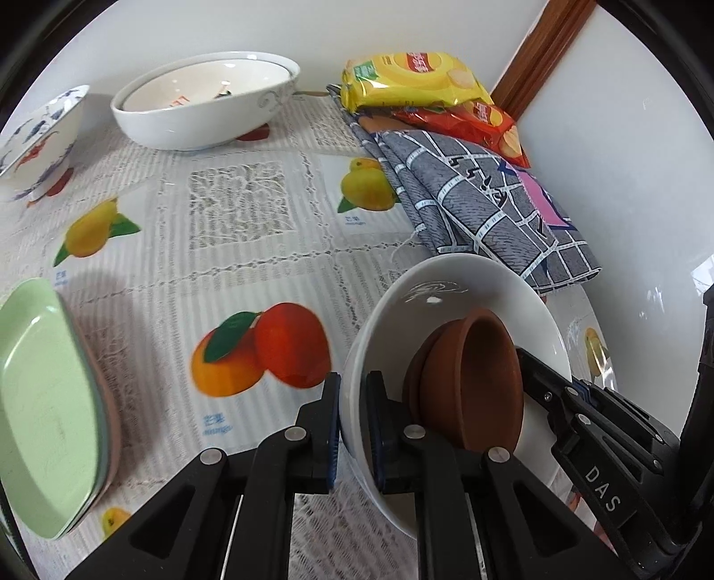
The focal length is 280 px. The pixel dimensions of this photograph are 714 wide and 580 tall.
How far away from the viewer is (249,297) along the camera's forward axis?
161mm

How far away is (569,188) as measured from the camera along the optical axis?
1.159 ft

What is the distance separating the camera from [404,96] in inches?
9.63

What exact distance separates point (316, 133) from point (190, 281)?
8.22 inches

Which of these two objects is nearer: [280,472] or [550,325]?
[280,472]

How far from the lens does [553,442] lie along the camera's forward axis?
4.05 inches

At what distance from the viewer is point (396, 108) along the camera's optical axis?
280 millimetres

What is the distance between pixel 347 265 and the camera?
7.48 inches

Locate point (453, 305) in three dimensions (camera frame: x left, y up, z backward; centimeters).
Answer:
(-5.1, 0.2, -13.3)

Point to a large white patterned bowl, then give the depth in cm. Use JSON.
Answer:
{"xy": [205, 103], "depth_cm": 13.5}

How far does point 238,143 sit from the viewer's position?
8.45 inches

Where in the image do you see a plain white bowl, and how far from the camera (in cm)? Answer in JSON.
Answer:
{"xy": [451, 286], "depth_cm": 12.6}

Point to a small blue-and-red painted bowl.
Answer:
(40,138)

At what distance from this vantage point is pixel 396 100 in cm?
25.1

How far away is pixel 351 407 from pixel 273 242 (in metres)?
0.136

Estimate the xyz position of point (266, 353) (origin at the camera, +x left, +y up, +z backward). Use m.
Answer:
(0.050, -0.025, -0.151)

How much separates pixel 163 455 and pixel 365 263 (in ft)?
0.598

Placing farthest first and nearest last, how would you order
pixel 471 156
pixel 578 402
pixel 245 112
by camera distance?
pixel 471 156 > pixel 245 112 > pixel 578 402

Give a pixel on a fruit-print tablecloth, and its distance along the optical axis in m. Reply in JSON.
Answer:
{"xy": [250, 232], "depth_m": 0.179}

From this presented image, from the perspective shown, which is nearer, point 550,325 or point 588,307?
point 550,325

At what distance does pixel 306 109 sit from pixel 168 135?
0.614 feet
